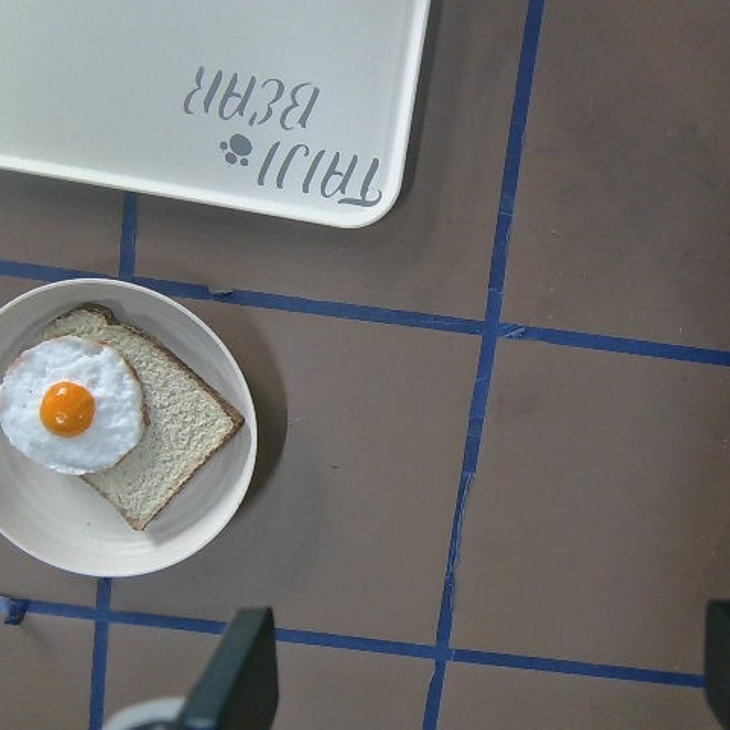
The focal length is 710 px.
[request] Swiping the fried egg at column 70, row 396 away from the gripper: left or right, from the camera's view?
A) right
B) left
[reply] B) left
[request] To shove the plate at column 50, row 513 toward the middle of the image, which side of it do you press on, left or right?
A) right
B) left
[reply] B) left
